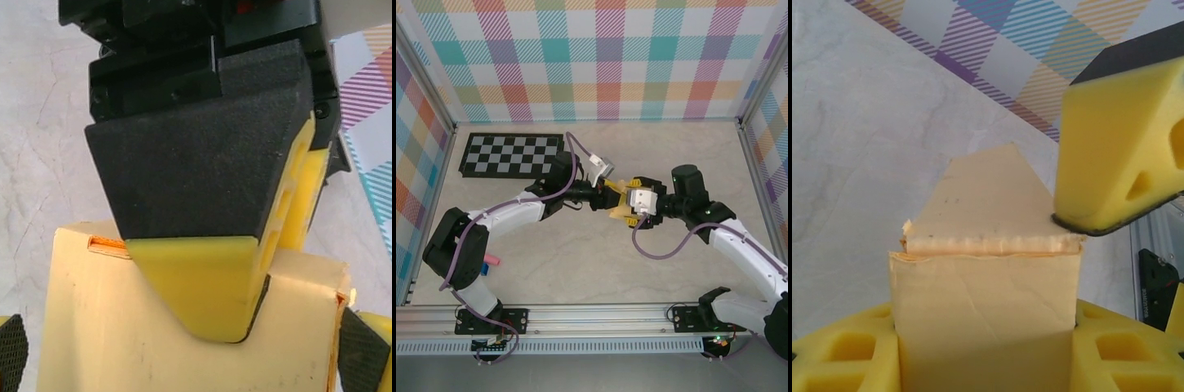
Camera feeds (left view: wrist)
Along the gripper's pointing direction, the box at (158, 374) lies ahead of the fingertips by 1.1 cm.
